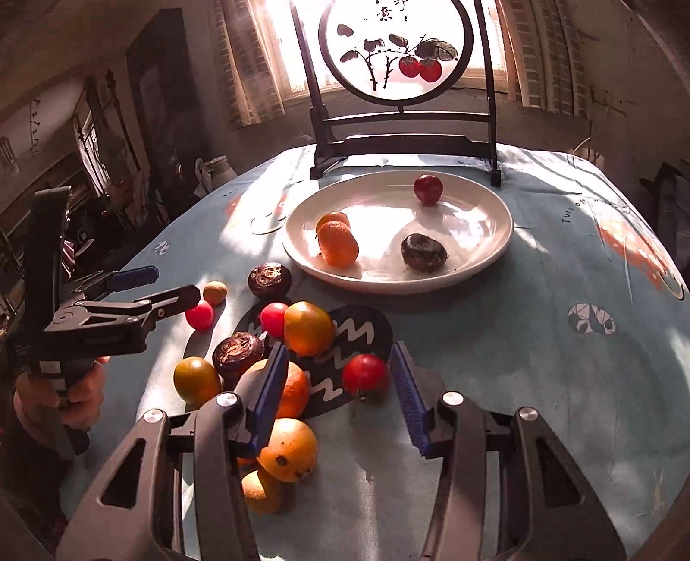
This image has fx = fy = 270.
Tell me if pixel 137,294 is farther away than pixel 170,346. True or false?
true
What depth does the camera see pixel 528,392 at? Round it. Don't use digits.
thirteen centimetres
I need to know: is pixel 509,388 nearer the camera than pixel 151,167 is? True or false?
true
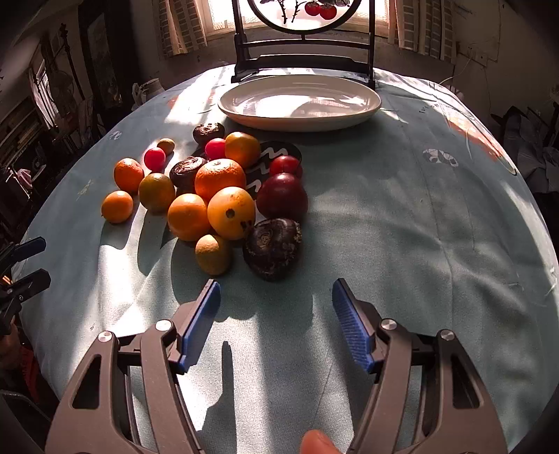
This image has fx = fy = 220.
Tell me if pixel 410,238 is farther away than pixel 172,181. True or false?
false
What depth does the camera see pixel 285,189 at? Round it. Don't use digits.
fifteen centimetres
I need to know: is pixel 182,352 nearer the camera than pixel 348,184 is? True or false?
true
